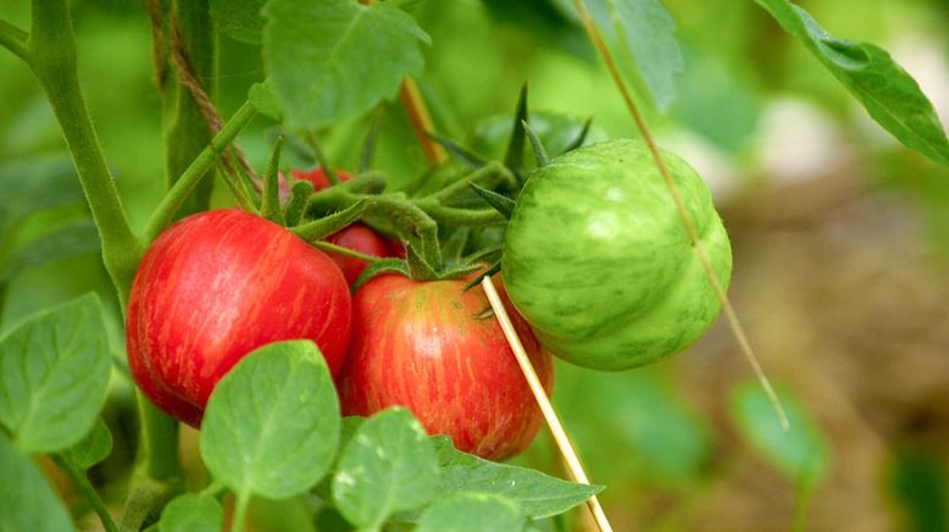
Relative to the camera, the green leaf @ (508, 482) sits at a depth of 44.1 centimetres.
Looking through the camera, the tomato stem @ (195, 173) is about 48.4 centimetres away.
In camera coordinates, the tomato cluster @ (434, 326) has a depth of 49.2 centimetres.
Comparing pixel (162, 445) and the unripe green tomato @ (614, 256), the smaller distance from the camera belongs to the unripe green tomato @ (614, 256).
Along the camera's viewing axis, the ripe red tomato @ (226, 305) is 46.0 centimetres out.
